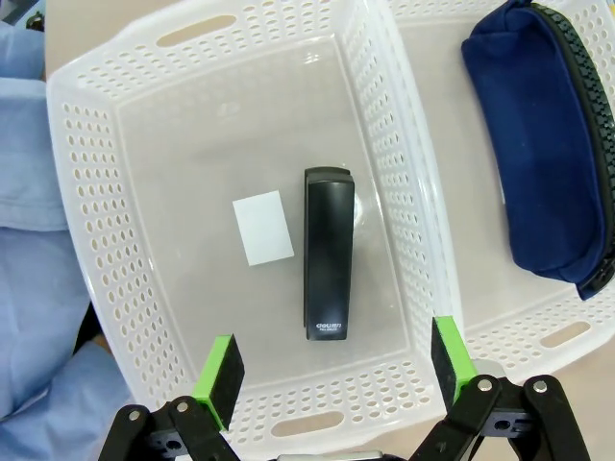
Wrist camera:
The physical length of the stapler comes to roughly 11.5 cm.
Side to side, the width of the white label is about 3.4 cm.
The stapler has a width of 3.0 cm.
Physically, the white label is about 5.0 cm in length.
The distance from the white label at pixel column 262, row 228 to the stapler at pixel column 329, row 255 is 6.5 cm.
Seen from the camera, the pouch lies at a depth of 20.1 cm.
